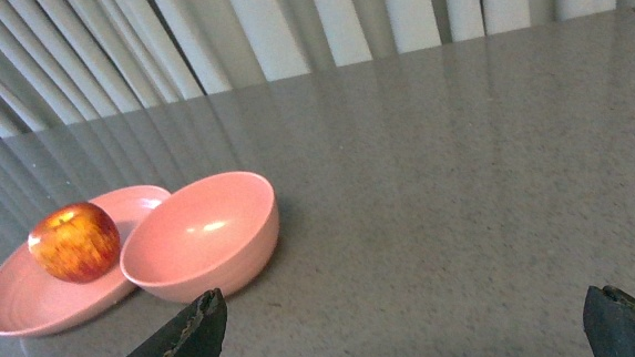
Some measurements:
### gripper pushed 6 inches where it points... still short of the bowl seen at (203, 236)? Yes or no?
yes

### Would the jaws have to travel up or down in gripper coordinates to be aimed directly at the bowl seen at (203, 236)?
down

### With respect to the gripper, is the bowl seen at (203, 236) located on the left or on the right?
left

